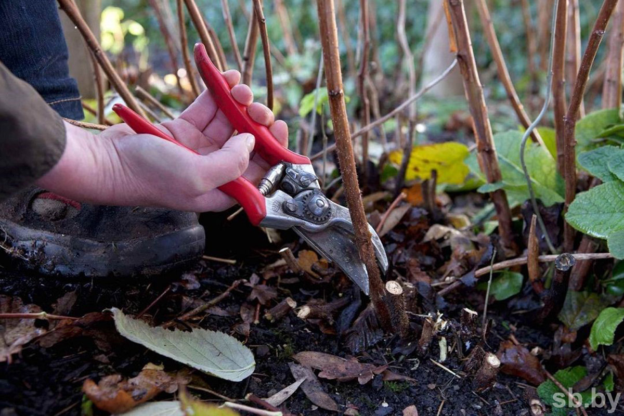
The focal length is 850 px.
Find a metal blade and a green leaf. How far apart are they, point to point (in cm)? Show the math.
Metal blade: at (345, 252), depth ≈ 54.2 cm
Green leaf: at (191, 347), depth ≈ 50.9 cm
Gap in the image plane ≈ 10.9 cm
Depth gap = 54.2 - 50.9 = 3.3 cm
Straight-line distance = √(gap in the image plane² + depth gap²) = √(10.9² + 3.3²) = 11.4 cm
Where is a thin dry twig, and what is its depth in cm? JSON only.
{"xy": [521, 262], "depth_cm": 60.6}
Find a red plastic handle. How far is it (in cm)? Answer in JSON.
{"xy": [230, 187], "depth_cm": 51.8}
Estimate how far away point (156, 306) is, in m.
0.55
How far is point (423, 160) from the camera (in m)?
0.76
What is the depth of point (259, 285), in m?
0.59
